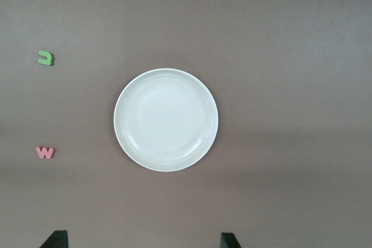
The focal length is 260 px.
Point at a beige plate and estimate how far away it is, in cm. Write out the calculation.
Pixel: (166, 119)
Edges: (113, 120), (218, 120)
Apparent size = 218 - 113 = 105 px
True size ~ 20.0 cm
Distance from the camera = focal length * true size / apparent size = 260 * 20.0 / 105 = 49.5 cm
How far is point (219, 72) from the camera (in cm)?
49.0
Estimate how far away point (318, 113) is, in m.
0.503
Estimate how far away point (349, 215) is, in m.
0.552
